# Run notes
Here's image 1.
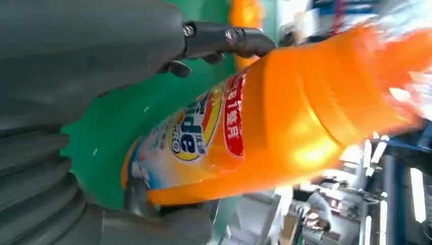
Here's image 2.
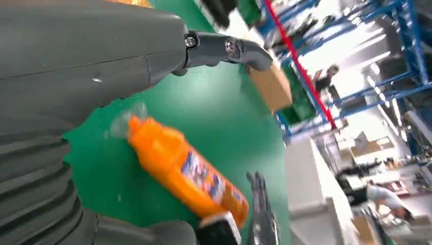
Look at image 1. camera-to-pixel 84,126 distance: 240 millimetres
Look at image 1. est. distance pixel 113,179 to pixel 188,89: 189 millimetres
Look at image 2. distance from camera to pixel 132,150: 327 millimetres
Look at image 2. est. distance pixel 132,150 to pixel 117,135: 31 millimetres
